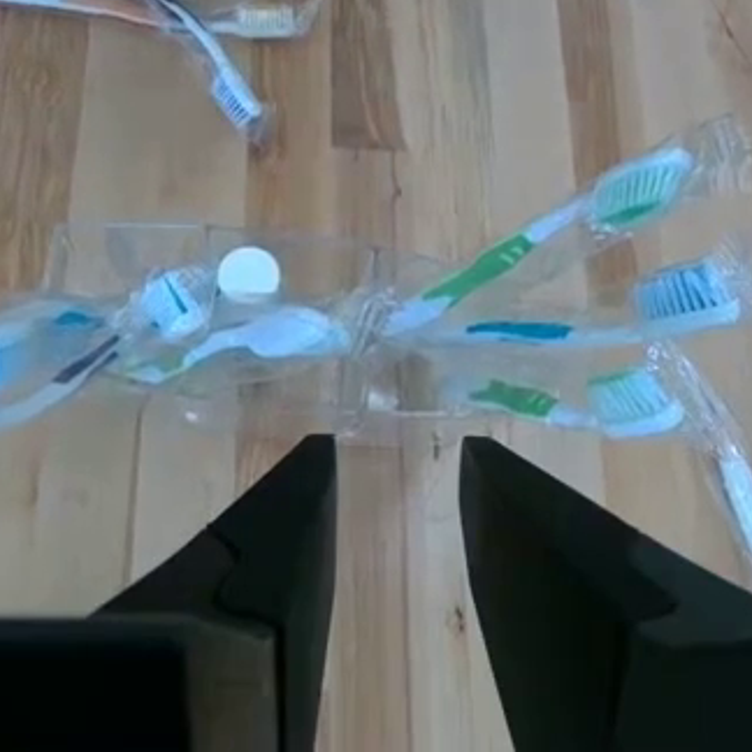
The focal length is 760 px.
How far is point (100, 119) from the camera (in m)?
0.386
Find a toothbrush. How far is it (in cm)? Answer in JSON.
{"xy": [634, 193], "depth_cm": 20.4}
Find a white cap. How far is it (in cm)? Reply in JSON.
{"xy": [247, 268], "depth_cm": 27.2}
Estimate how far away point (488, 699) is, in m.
0.325
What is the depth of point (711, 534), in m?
0.353
